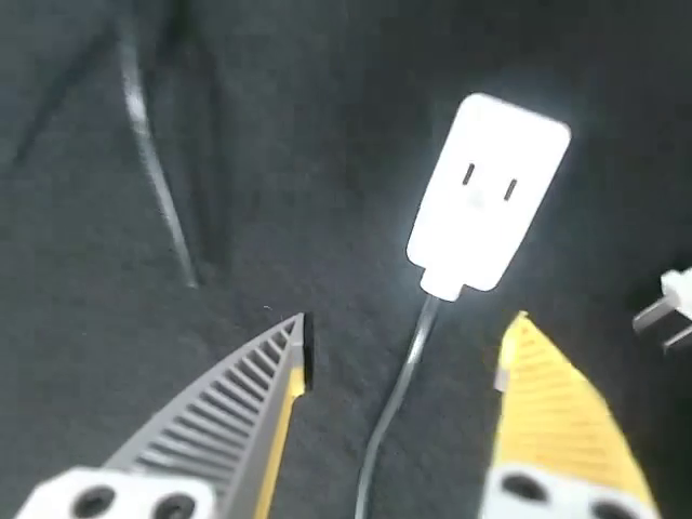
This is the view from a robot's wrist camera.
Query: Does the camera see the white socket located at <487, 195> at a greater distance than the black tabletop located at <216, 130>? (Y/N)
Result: N
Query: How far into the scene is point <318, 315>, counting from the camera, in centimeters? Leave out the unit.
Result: 17.4
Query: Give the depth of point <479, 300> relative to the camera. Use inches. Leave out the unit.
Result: 6.5
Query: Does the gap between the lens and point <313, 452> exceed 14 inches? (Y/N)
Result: N
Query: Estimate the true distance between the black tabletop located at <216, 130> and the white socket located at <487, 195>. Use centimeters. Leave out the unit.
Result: 8.8
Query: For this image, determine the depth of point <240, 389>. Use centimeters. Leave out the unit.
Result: 9.8
